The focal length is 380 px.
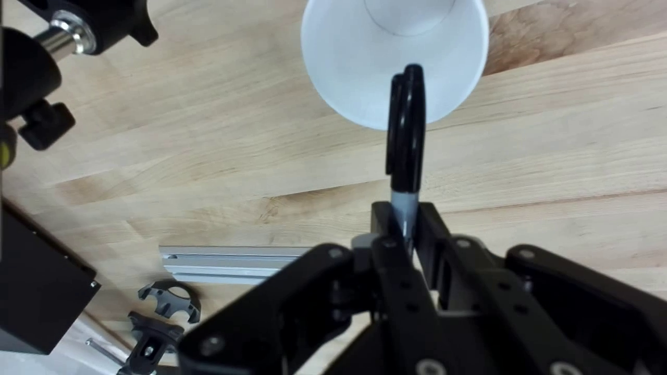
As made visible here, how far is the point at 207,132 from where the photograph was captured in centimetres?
39.4

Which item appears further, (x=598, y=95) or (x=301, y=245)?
(x=301, y=245)

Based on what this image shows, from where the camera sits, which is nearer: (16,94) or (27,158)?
(16,94)

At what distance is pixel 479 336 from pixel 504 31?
0.790 ft

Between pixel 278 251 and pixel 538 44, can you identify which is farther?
pixel 278 251

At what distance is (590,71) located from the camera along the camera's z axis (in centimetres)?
27.0

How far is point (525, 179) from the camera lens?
34.5 centimetres

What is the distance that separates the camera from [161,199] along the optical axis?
1.637ft

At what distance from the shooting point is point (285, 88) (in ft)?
1.104

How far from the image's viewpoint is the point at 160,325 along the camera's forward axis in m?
0.792

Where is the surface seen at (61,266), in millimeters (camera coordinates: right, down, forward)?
(-465, 133, 648)

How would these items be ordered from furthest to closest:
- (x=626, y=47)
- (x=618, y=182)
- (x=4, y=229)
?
1. (x=4, y=229)
2. (x=618, y=182)
3. (x=626, y=47)

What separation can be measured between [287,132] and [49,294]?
0.543 m

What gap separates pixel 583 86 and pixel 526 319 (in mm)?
258

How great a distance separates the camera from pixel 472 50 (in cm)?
18.3

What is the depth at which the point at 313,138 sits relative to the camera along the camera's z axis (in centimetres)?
36.9

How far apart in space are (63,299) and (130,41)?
521 millimetres

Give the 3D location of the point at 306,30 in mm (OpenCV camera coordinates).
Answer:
(-15, -77, 186)

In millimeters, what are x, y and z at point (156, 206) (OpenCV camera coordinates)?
(-241, 24, 512)

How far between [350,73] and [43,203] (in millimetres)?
577

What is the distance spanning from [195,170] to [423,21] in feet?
0.985

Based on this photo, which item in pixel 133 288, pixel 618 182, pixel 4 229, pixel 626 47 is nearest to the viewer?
pixel 626 47

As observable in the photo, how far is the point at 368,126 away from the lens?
214 millimetres
